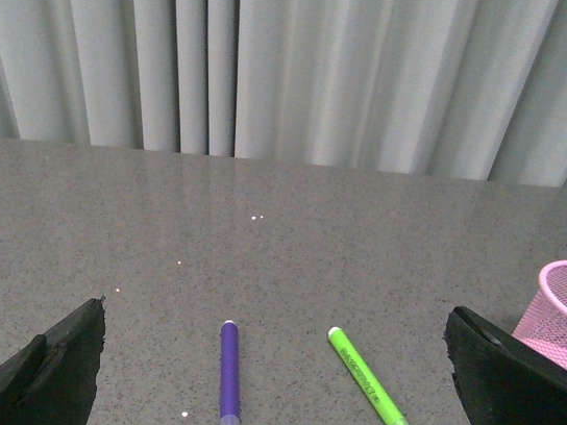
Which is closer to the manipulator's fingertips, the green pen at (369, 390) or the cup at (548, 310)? green pen
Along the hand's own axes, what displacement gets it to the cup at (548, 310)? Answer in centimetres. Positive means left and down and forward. (-24, +15, +17)
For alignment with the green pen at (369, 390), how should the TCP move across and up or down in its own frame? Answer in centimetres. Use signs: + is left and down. (-10, +21)
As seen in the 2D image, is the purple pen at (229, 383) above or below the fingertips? Below.
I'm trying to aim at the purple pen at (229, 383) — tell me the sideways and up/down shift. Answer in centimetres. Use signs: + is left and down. (+1, +21)
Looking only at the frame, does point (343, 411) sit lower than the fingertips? Yes.
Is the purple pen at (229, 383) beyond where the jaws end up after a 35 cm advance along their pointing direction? No.
